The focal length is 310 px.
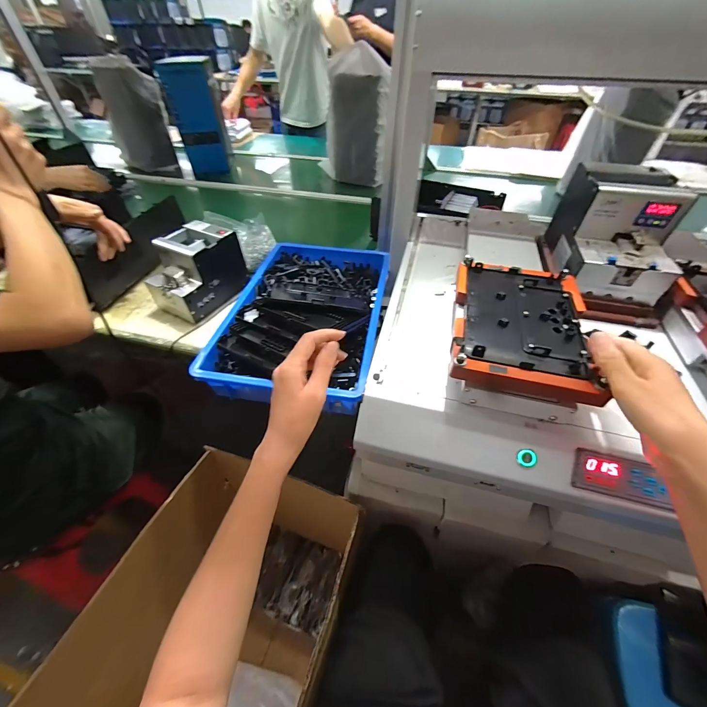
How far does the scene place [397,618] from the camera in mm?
467

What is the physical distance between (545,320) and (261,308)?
0.43 meters

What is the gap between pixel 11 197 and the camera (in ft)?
1.65

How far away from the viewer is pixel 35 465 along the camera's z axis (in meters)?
0.76

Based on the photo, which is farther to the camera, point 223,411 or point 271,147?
point 271,147

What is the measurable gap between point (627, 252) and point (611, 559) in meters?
0.54

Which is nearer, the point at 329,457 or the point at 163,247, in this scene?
the point at 163,247

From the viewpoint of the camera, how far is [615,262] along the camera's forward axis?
0.44 metres

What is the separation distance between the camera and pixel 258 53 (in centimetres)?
157.9

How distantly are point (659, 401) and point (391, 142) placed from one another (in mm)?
606

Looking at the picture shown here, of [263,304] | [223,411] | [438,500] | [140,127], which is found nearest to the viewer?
[263,304]

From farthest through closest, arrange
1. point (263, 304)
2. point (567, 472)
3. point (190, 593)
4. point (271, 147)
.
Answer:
1. point (271, 147)
2. point (263, 304)
3. point (567, 472)
4. point (190, 593)

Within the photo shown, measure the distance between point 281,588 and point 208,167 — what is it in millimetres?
1620

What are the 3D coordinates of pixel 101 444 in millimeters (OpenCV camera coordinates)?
(-548, 198, 675)

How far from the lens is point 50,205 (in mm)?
584

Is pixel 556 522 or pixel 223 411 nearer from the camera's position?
pixel 556 522

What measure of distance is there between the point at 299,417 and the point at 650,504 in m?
0.37

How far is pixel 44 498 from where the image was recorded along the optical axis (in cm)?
82.5

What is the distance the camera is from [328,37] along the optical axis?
1.26 m

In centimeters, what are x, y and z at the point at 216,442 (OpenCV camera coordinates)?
(-46.0, 29.9, 104.4)

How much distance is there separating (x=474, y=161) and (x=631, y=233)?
1186 millimetres

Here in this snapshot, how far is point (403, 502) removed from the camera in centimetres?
64.4

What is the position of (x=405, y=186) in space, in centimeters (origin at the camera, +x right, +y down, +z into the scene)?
(9.6, -30.7, 57.4)
